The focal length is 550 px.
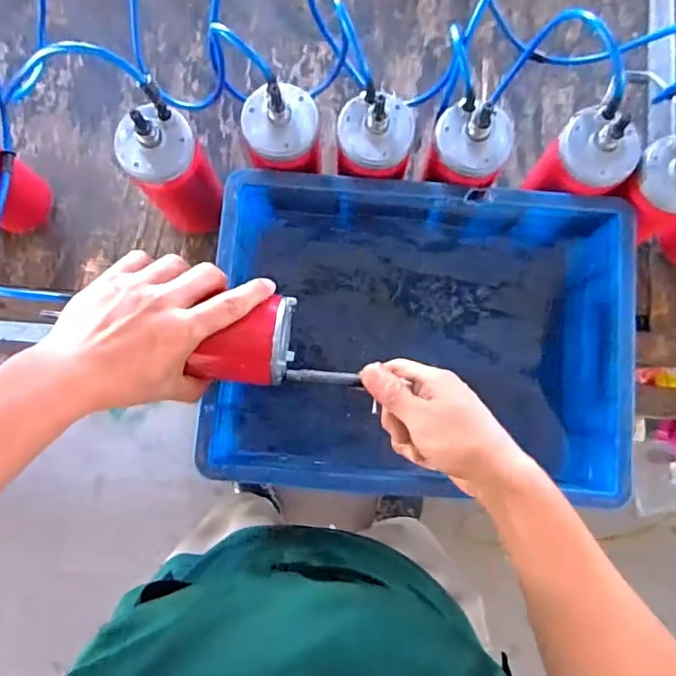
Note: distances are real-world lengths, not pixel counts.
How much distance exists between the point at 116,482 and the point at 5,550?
28.0cm

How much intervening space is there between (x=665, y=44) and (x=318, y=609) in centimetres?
79.4

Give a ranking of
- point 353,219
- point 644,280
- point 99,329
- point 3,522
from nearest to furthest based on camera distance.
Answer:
point 99,329 < point 353,219 < point 644,280 < point 3,522

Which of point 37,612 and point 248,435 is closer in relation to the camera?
point 248,435

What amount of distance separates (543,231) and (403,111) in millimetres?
198

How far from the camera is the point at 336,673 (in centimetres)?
31.1

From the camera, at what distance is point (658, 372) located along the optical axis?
123.5 cm

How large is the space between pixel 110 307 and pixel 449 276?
14.08 inches

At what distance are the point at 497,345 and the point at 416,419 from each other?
0.184m

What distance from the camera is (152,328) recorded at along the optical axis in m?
0.394

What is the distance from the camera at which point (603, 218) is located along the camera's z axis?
557 mm

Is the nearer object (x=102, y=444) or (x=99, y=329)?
(x=99, y=329)

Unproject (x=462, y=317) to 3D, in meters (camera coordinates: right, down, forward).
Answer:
(0.135, -0.022, 0.590)

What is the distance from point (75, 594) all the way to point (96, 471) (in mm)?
289

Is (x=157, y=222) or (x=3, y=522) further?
(x=3, y=522)

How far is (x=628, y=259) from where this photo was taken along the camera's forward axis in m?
0.522

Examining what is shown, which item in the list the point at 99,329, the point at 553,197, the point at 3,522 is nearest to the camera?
the point at 99,329

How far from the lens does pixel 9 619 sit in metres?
1.280

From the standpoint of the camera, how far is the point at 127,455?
1366mm

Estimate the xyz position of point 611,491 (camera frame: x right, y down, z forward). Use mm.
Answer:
(248, 140, 495)

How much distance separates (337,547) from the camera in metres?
0.511

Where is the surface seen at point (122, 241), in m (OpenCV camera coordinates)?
(-0.265, -0.119, 0.673)

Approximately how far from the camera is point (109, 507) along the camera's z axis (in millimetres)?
1353
